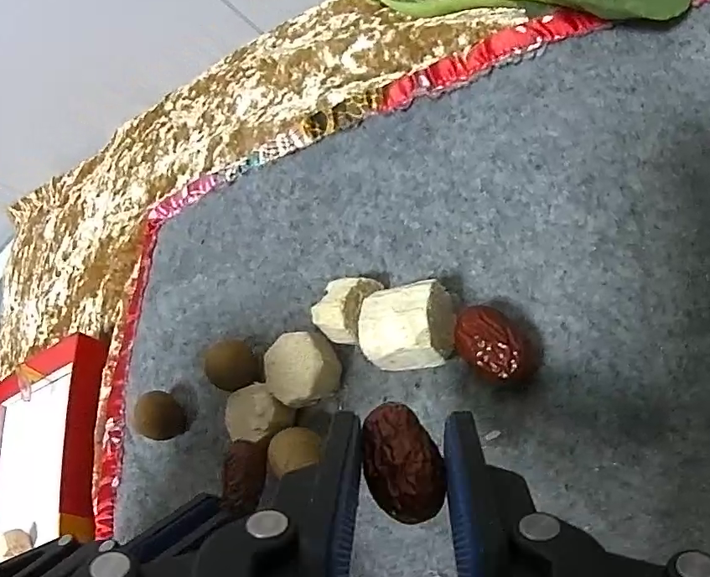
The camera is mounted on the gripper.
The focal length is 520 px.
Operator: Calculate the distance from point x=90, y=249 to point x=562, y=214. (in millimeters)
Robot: My estimate is 344 millimeters.
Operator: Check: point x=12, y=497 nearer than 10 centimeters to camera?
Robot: No
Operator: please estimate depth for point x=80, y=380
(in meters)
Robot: Looks like 0.271 meters.
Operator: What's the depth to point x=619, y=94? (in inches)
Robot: Roughly 5.7 inches.
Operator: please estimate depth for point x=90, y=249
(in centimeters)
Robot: I'd estimate 36.4 centimeters.
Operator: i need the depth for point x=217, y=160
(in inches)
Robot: It's 11.2 inches away.
